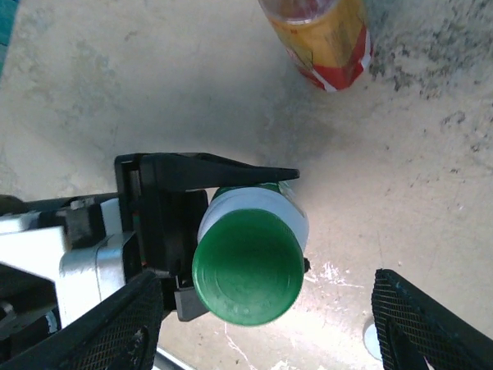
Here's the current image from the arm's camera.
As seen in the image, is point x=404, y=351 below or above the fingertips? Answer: below
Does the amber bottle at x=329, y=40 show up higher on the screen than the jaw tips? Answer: yes
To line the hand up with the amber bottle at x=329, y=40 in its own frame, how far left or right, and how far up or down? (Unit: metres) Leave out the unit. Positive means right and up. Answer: (0.04, 0.05)
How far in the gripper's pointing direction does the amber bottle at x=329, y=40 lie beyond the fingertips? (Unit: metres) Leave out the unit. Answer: 0.18
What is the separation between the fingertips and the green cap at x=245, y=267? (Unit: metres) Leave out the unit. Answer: 0.02
